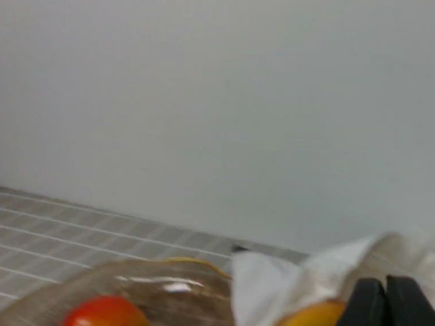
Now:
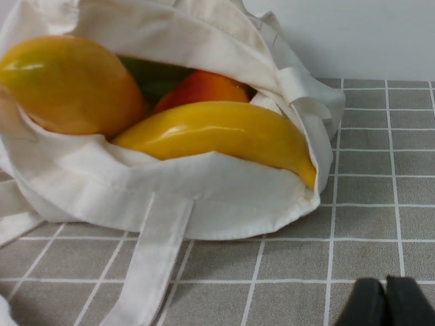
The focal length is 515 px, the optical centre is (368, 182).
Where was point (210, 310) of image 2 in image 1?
out of view
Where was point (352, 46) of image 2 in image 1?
out of view
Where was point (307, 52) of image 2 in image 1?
out of view
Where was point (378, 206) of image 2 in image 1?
out of view
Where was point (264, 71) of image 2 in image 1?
out of view
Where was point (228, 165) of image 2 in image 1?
out of view
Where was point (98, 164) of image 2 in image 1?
out of view
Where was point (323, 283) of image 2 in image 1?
out of view
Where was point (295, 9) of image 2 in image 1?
out of view
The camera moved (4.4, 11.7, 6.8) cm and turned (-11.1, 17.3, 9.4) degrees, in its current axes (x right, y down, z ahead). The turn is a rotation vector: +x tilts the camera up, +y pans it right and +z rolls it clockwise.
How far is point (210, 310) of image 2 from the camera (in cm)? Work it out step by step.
Same point in image 1: out of view, so can't triangulate
Depth: about 31.2 cm
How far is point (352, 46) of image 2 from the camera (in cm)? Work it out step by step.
Same point in image 1: out of view, so can't triangulate
Depth: about 56.2 cm
